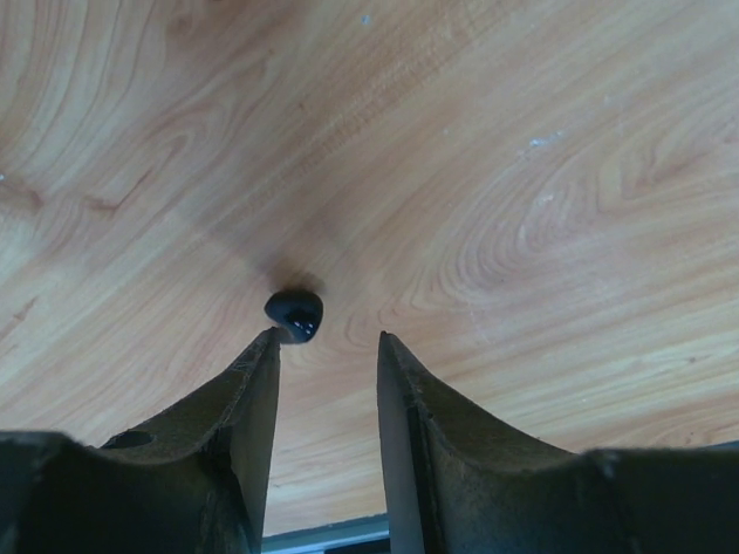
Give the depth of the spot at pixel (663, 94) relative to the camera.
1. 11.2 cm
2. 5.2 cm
1. 11.2 cm
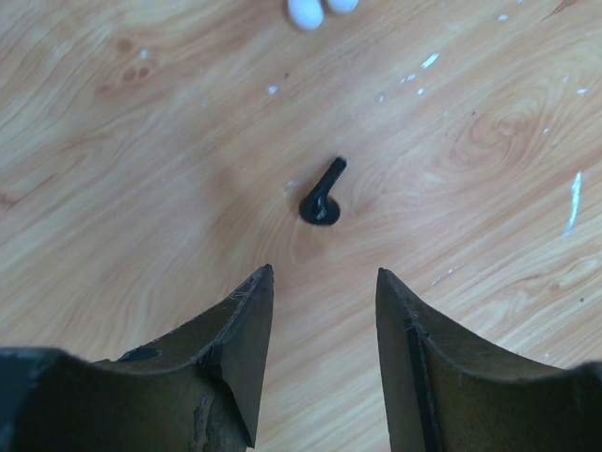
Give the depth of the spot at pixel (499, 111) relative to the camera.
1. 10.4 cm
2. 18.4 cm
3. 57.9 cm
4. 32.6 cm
2. 18.4 cm
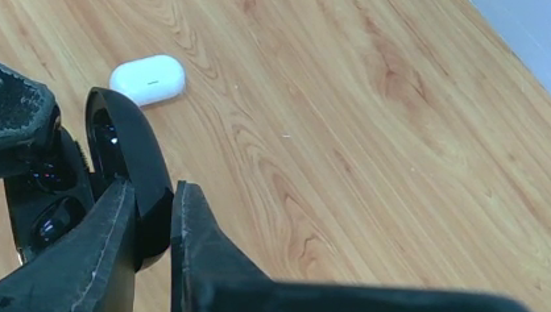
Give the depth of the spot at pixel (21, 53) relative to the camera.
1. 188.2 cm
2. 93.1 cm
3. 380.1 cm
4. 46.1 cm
4. 46.1 cm
